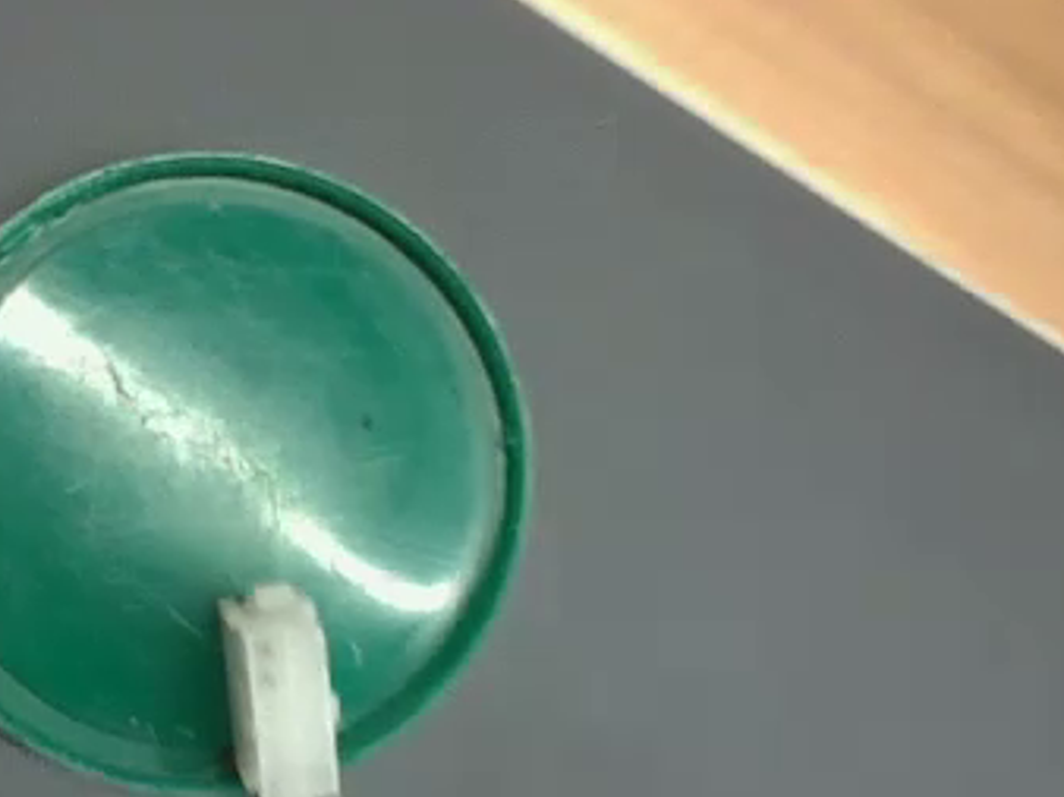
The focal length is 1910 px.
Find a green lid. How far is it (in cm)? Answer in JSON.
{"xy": [206, 379], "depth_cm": 26.5}
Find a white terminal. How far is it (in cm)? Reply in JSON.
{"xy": [275, 647], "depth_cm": 24.9}
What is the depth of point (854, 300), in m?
0.29
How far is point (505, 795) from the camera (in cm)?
27.7
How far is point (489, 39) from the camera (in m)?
0.28
